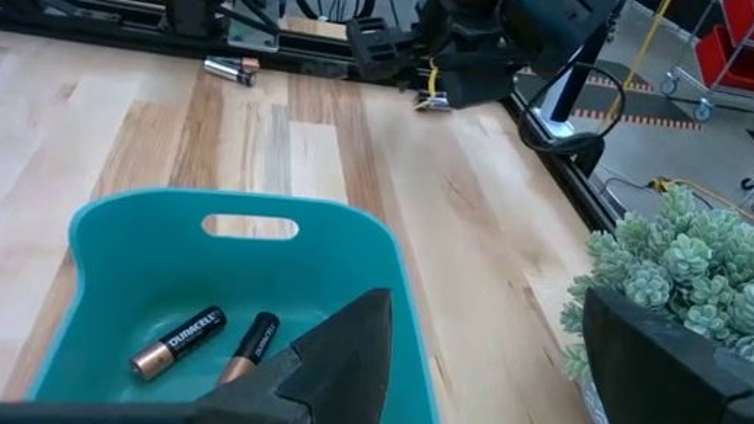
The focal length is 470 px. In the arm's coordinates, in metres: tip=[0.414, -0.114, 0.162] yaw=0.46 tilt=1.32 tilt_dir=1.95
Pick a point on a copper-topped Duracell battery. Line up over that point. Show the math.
Copper-topped Duracell battery: at (182, 340)
Going straight down, the gripper lands: below the picture
Gap right in the picture ~ -0.108 m
Gap up in the picture ~ 0.084 m
Picture right, in the arm's axes = (cos(yaw), sin(yaw)) = (cos(0.46), sin(0.46)) = (0.896, 0.444)
Picture up, in the arm's axes = (-sin(yaw), cos(yaw)) = (-0.444, 0.896)
Move = gap right * picture right + gap up * picture up = -0.108 * (0.896, 0.444) + 0.084 * (-0.444, 0.896) = (-0.134, 0.027) m
Goal = tip + move = (0.414, -0.114) + (-0.134, 0.027) = (0.280, -0.087) m
Length of the move = sqrt((-0.134)**2 + 0.027**2) = 0.137 m
Lined up already (within 0.02 m)? 0.137 >= 0.02, so no
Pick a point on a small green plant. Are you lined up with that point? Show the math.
Small green plant: at (697, 264)
Going straight down, the gripper lands: below the picture
Gap right in the picture ~ 0.119 m
Gap up in the picture ~ 0.086 m
Picture right, in the arm's axes = (cos(yaw), sin(yaw)) = (cos(0.46), sin(0.46)) = (0.896, 0.444)
Picture up, in the arm's axes = (-sin(yaw), cos(yaw)) = (-0.444, 0.896)
Move = gap right * picture right + gap up * picture up = 0.119 * (0.896, 0.444) + 0.086 * (-0.444, 0.896) = (0.068, 0.130) m
Goal = tip + move = (0.414, -0.114) + (0.068, 0.130) = (0.482, 0.016) m
Length of the move = sqrt(0.068**2 + 0.130**2) = 0.147 m
Lined up (within 0.02 m)? 0.147 >= 0.02, so no
